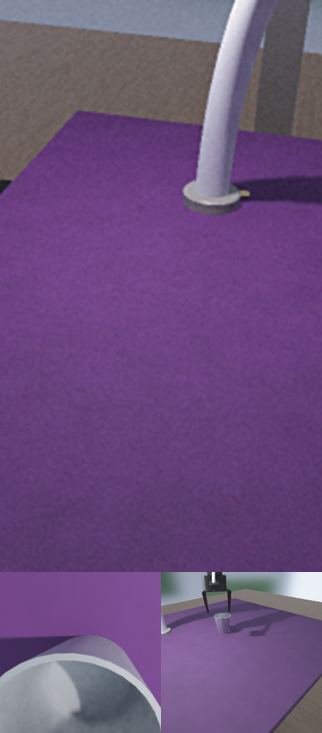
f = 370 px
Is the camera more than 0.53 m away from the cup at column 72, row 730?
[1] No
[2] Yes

1

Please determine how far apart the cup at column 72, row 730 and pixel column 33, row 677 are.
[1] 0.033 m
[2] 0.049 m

2

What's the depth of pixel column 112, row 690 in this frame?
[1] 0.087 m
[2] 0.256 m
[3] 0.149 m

2

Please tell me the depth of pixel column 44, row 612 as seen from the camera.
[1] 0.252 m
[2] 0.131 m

1

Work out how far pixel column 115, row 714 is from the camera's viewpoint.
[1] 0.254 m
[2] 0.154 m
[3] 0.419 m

1

